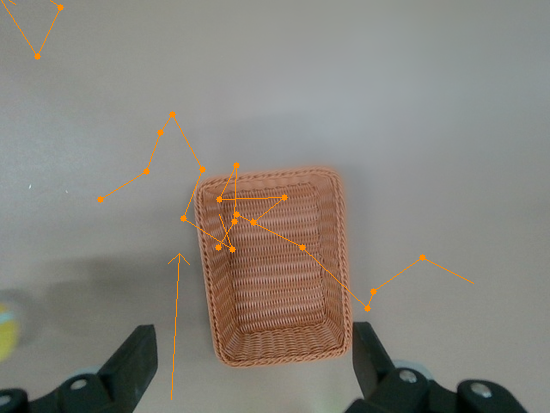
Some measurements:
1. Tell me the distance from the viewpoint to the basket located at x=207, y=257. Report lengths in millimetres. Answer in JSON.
{"result_mm": 553}
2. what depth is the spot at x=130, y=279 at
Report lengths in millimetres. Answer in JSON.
{"result_mm": 614}
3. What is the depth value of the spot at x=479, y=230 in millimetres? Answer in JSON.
{"result_mm": 600}
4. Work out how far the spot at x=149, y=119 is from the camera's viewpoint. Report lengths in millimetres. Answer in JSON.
{"result_mm": 568}
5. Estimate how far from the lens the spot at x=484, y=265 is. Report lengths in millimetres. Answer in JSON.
{"result_mm": 611}
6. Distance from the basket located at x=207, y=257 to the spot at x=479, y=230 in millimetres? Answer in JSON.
{"result_mm": 487}
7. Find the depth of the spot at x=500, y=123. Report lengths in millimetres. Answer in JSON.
{"result_mm": 569}
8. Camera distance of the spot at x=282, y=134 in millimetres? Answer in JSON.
{"result_mm": 573}
